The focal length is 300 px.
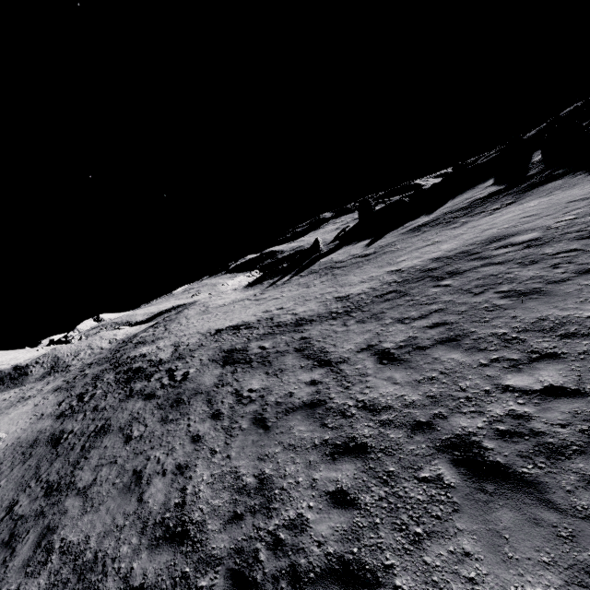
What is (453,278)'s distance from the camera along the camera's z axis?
11.9 m

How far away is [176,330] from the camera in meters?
27.6

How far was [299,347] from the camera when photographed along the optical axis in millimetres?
12445

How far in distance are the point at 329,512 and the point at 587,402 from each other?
4.48 meters

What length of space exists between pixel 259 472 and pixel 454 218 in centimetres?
2515

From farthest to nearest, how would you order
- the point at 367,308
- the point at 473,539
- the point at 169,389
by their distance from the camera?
the point at 169,389
the point at 367,308
the point at 473,539

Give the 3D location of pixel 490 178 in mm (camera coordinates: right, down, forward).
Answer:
(22703, -13515, 34188)

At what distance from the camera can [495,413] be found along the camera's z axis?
17.1 feet

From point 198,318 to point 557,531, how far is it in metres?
29.2

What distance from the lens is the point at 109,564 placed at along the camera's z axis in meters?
6.31

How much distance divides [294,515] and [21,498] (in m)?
11.6

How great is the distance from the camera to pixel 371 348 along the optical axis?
9.53 metres

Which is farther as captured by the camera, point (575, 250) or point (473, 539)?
point (575, 250)

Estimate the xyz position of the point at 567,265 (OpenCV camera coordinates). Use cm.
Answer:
(801, -88, 867)

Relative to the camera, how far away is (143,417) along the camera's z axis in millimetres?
12617

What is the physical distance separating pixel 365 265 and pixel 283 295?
7.39 m

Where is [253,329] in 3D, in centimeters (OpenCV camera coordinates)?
(-261, 215, 1836)

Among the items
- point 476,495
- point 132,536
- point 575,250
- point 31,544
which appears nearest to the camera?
point 476,495

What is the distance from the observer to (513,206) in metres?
18.9

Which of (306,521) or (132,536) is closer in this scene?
(306,521)

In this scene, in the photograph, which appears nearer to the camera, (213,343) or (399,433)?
(399,433)

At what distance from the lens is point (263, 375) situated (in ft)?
37.5

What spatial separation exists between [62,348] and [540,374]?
5539cm
